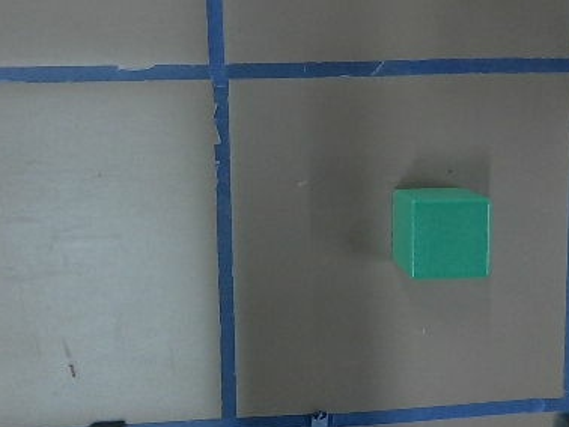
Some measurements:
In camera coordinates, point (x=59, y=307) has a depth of 46 cm.
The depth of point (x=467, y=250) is 43 cm.
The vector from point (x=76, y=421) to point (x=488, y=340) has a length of 29 cm.
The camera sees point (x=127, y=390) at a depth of 48 cm.
